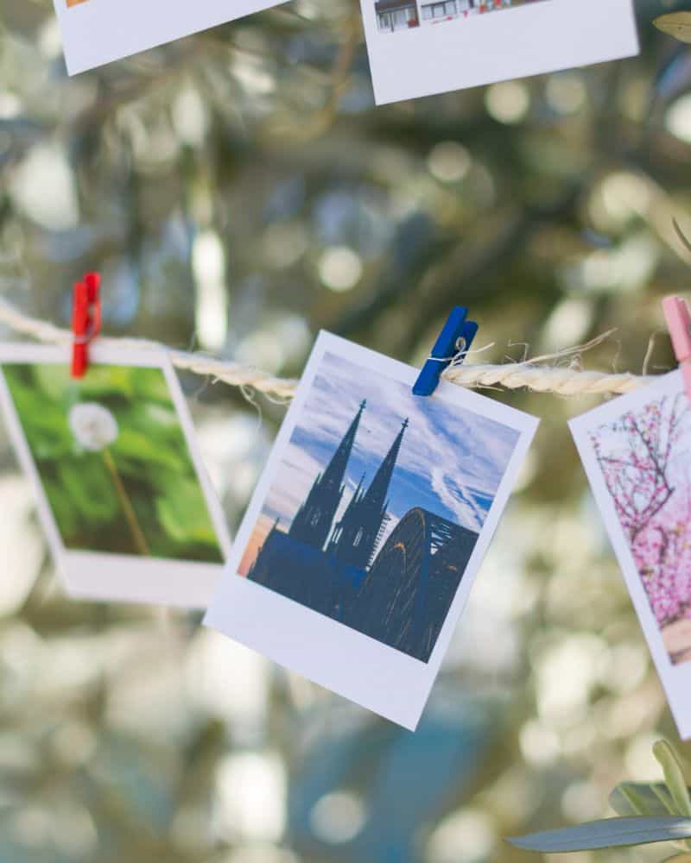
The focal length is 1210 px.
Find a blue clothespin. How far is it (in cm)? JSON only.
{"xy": [446, 350], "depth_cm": 35.3}
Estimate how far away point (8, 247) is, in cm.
50.2
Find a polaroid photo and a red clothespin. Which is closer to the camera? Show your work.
Polaroid photo: at (370, 525), depth ≈ 37.5 cm
Red clothespin: at (85, 320), depth ≈ 41.4 cm
Depths: 37.5 < 41.4
Closer: polaroid photo
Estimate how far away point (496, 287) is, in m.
0.46
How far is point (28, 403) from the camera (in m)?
0.44
